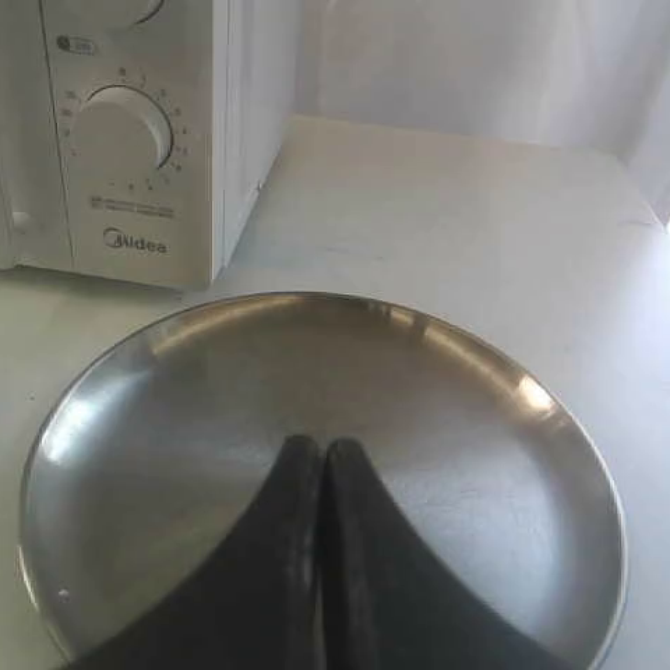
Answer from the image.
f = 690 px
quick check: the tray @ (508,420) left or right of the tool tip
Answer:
From what I can see, right.
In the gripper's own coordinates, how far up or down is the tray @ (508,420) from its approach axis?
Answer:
Move 104 millimeters down.
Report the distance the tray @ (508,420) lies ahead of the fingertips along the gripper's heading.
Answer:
The tray @ (508,420) is 208 millimeters ahead.
